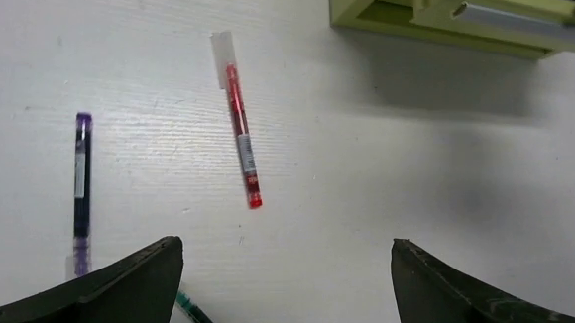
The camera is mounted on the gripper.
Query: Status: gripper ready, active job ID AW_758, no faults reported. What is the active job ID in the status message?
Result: AW_758
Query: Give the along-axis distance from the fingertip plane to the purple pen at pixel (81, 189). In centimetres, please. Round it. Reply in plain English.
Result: About 9 cm along the axis.
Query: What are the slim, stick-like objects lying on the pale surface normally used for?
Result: They look like pens, which are normally used for writing or drawing.
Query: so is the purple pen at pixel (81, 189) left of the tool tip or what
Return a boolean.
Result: True
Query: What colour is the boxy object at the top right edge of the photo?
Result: It is olive green.
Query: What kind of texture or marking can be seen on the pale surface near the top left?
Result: It has faint, fine streaks like wood grain.
